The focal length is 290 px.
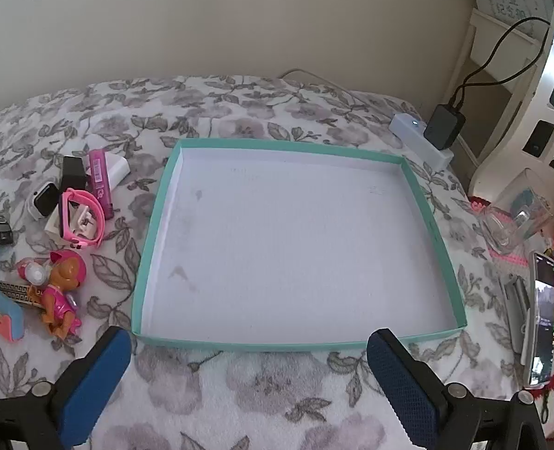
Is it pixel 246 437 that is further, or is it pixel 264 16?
pixel 264 16

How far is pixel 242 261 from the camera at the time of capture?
10.34 inches

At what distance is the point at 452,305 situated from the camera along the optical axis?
24.1 cm

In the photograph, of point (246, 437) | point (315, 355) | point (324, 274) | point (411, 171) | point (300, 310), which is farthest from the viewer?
point (411, 171)

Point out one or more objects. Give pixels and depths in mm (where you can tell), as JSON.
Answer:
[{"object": "phone", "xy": [543, 317]}, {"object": "teal tray", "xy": [153, 249], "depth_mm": 239}]

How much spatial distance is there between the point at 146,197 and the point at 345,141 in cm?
28.9

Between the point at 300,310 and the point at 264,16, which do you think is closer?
the point at 300,310

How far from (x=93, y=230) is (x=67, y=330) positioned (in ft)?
0.392

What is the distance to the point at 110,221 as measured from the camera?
275 millimetres

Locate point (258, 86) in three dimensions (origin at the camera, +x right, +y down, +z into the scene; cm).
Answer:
(-2.8, -26.1, 48.9)

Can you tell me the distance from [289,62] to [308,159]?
0.307 meters

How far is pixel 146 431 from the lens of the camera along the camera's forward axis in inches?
6.26

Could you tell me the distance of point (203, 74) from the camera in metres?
0.533

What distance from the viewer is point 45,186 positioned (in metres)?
0.257

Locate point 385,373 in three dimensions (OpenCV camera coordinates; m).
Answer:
(0.040, 0.051, 0.085)

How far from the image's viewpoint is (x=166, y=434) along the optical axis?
0.161 meters

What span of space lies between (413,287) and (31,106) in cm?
81.8

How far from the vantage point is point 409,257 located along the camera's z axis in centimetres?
29.0
